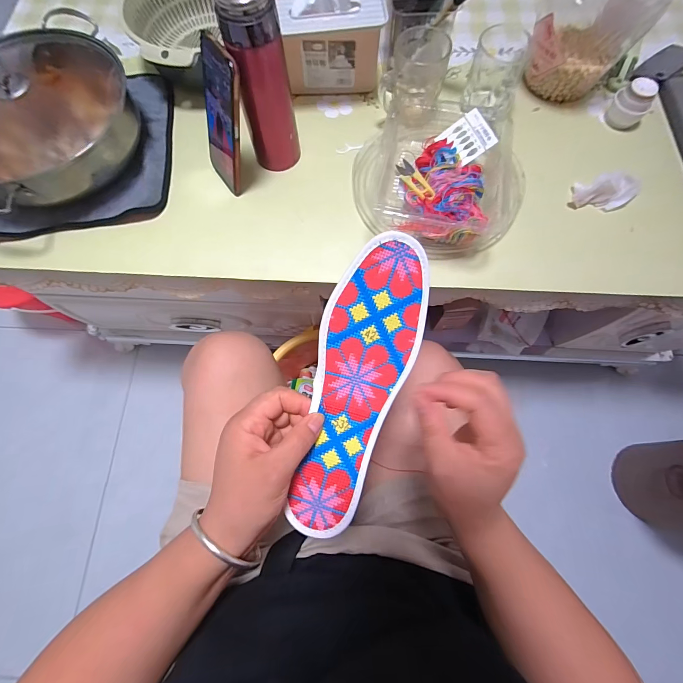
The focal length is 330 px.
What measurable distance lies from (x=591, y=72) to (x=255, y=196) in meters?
0.521

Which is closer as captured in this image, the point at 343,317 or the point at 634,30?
the point at 343,317

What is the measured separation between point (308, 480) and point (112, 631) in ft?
0.549

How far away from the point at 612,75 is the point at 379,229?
482 mm

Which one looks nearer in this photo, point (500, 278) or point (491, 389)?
point (491, 389)

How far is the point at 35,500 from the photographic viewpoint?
93.6 centimetres

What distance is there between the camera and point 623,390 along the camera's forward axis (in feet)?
3.148

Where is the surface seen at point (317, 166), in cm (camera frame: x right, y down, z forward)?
(-3.6, -26.7, 50.9)

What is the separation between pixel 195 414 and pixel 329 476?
0.210 metres

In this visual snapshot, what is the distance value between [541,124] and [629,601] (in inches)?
53.56

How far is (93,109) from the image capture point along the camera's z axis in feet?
1.617

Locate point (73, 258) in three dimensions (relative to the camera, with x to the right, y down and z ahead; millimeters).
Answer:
(-378, -117, 470)

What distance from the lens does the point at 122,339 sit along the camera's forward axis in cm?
83.1

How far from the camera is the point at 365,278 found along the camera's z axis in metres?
0.263

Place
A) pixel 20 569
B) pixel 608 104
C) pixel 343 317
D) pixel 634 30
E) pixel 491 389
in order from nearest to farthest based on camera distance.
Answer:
pixel 491 389 → pixel 343 317 → pixel 634 30 → pixel 608 104 → pixel 20 569

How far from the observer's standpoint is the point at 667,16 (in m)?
0.561

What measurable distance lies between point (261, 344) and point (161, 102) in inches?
17.60

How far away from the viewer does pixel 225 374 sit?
407 millimetres

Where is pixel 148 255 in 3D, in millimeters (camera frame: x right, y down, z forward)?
(-274, -122, 472)

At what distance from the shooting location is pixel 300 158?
1.685ft

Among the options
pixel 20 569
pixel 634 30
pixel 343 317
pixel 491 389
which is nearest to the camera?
pixel 491 389

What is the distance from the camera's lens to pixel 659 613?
3.140 ft

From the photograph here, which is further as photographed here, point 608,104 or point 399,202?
point 608,104
